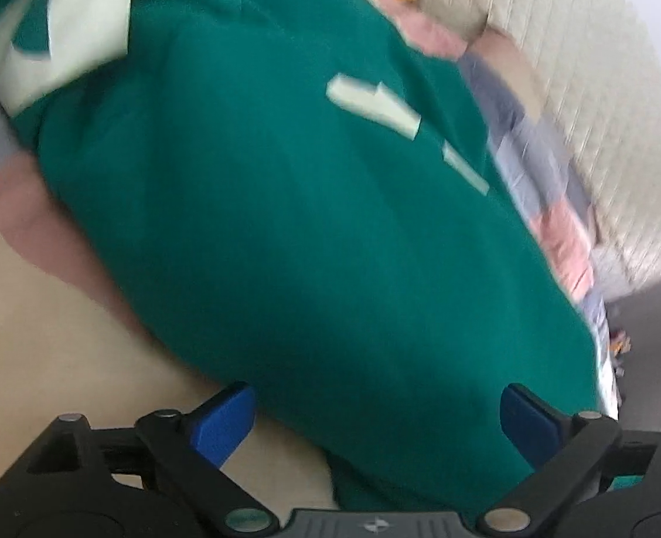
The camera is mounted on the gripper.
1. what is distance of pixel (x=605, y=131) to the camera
101cm
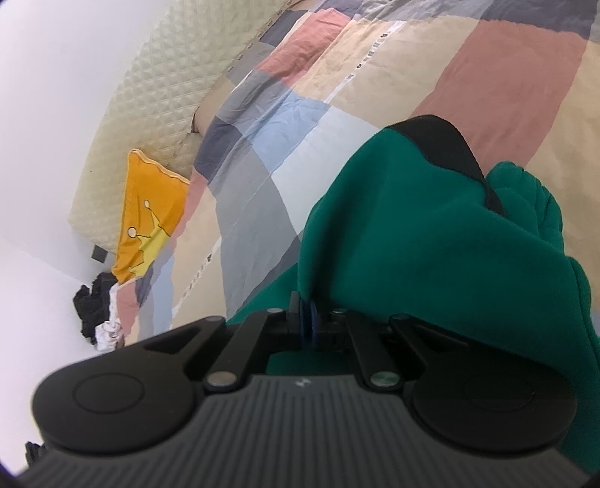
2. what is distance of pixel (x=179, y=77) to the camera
84cm
